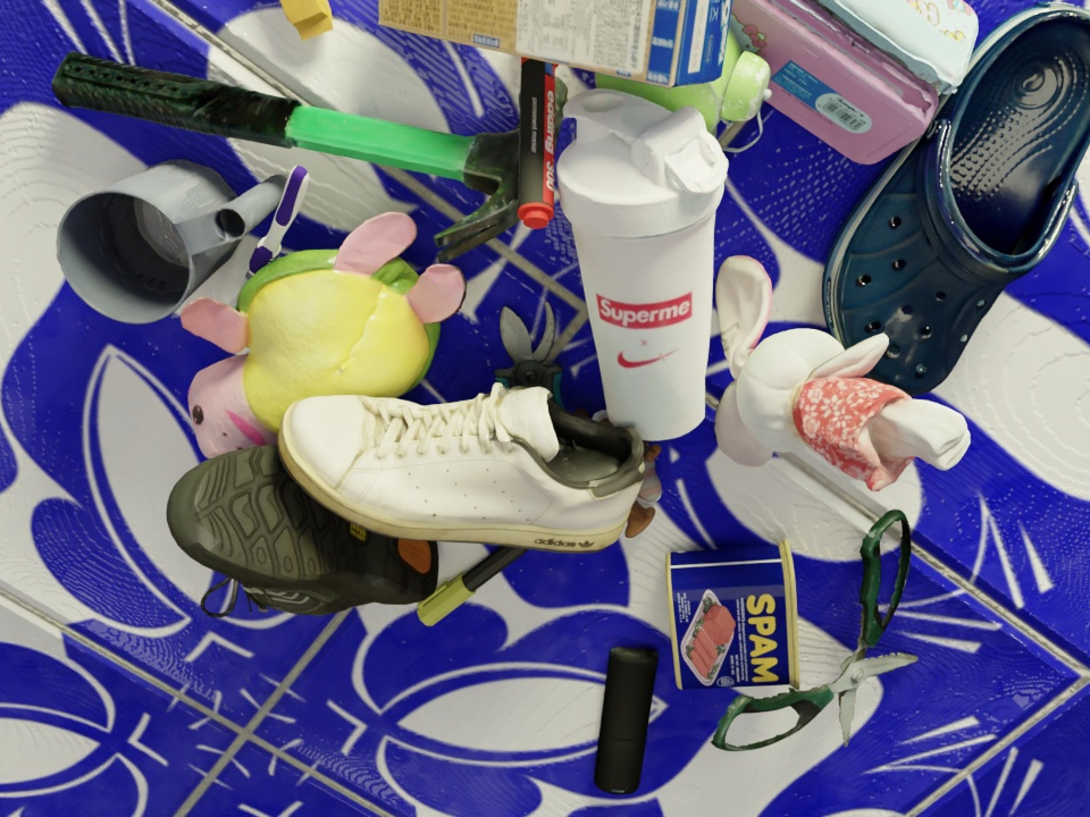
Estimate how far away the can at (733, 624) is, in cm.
79.4
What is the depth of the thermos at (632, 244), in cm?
64.1
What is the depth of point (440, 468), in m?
0.619
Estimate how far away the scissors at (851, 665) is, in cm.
77.1
